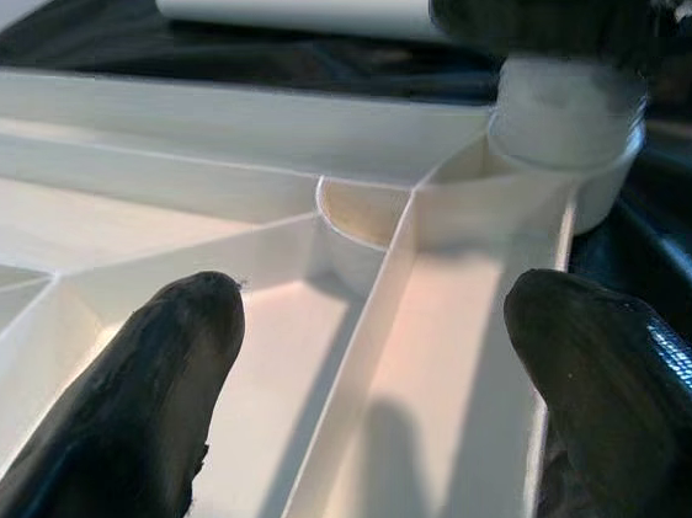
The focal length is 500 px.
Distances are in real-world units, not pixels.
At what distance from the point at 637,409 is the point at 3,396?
173 mm

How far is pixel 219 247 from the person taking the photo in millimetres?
184

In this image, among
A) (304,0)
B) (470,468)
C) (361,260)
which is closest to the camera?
(470,468)

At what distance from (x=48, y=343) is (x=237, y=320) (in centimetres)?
11.1

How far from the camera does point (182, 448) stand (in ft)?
0.231

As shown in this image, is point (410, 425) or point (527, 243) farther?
point (527, 243)

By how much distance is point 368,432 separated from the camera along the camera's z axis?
0.148m

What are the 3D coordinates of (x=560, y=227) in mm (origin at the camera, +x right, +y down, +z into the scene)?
(76, -11, 178)

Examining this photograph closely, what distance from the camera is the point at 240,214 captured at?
0.222 m

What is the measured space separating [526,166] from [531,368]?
117 mm

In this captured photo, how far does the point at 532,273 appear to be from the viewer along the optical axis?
97mm

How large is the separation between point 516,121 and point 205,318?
0.146m

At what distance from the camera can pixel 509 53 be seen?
15.7cm

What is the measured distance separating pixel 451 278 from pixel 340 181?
2.20 inches

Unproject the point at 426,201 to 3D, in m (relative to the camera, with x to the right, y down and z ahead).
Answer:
(0.030, -0.022, 0.188)

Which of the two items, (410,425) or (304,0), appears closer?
(410,425)

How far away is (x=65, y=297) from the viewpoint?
17.6cm

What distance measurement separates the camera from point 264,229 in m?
0.183

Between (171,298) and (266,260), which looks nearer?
(171,298)

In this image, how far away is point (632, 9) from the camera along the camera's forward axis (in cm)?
12.6

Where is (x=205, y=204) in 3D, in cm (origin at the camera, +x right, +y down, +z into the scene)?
(-6.4, -2.5, 22.7)

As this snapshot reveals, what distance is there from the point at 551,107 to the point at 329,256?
94 millimetres

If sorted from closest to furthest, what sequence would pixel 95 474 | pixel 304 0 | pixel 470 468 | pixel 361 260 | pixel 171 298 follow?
pixel 95 474, pixel 171 298, pixel 470 468, pixel 361 260, pixel 304 0
